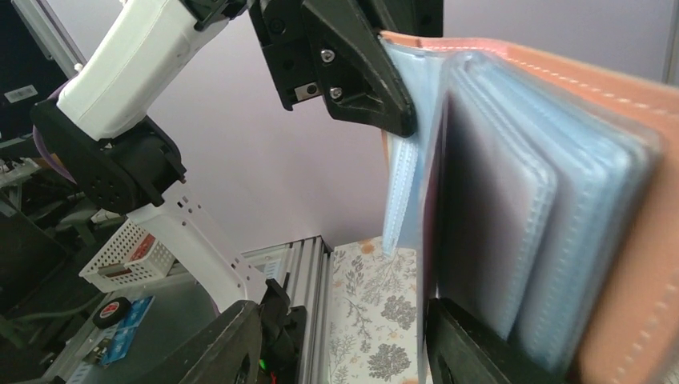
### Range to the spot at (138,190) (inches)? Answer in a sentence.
From the lens, the spot at (138,190) is about 14.2 in away.

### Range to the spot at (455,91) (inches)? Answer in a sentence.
From the lens, the spot at (455,91) is about 3.7 in away.

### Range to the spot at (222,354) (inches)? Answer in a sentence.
From the lens, the spot at (222,354) is about 2.7 in away.

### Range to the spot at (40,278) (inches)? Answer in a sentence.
From the lens, the spot at (40,278) is about 72.5 in away.

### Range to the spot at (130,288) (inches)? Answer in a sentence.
From the lens, the spot at (130,288) is about 34.6 in away.

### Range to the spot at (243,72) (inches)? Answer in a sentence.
From the lens, the spot at (243,72) is about 24.6 in away.

